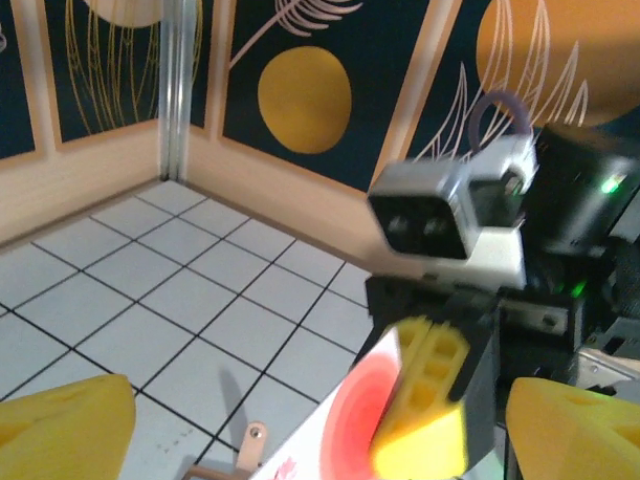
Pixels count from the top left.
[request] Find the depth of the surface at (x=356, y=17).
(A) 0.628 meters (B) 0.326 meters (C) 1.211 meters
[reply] A
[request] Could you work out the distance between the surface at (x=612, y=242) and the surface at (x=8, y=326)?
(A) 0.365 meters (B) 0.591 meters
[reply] B
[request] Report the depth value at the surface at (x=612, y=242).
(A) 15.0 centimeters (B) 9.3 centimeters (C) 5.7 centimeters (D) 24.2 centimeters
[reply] D
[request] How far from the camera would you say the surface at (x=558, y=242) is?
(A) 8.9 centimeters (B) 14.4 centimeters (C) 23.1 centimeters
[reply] C
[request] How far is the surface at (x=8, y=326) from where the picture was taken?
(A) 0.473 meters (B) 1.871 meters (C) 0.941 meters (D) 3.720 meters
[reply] A
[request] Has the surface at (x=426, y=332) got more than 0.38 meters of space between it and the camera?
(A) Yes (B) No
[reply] B
